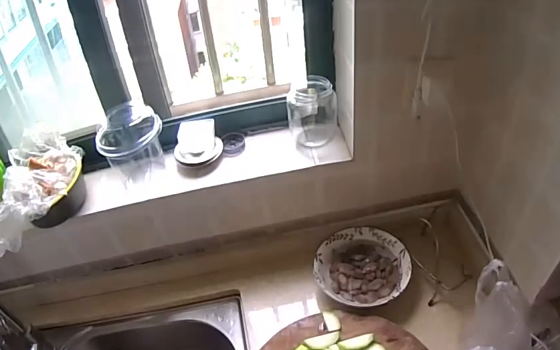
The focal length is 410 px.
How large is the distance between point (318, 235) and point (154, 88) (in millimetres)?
421

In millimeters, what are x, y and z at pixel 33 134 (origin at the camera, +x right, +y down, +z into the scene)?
(-484, -91, 697)

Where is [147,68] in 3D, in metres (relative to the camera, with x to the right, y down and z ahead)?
(-0.245, -0.197, 0.710)

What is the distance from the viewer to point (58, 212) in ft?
2.17

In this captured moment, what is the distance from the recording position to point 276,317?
1530mm

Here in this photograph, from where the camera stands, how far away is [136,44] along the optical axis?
68.2cm

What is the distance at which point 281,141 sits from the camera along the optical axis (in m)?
0.76

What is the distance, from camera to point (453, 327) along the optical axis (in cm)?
63.3

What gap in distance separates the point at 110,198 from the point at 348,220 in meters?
0.46

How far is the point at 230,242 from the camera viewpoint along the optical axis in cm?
80.2

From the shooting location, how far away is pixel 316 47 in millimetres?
683

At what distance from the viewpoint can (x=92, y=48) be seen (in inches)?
24.76

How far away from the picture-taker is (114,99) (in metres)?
0.70

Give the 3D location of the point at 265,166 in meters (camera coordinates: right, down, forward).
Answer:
(-0.025, -0.016, 0.723)

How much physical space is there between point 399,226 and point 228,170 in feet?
1.14

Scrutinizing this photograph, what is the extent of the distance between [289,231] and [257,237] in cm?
6.3
